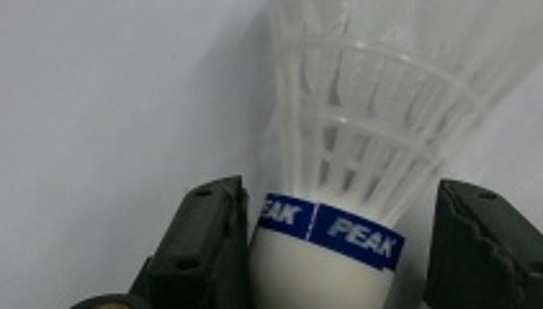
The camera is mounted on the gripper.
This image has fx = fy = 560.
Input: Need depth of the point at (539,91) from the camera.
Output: 126mm
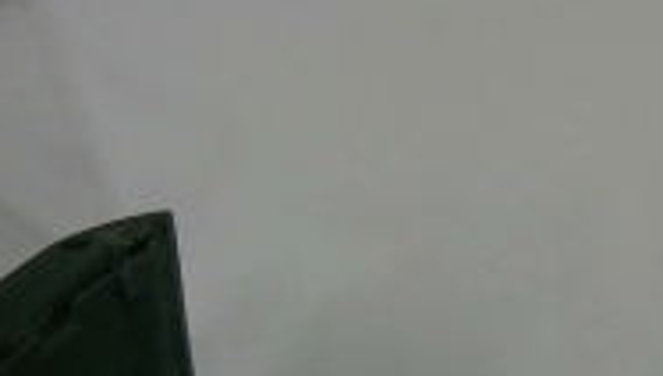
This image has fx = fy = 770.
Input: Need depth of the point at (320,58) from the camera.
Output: 214mm
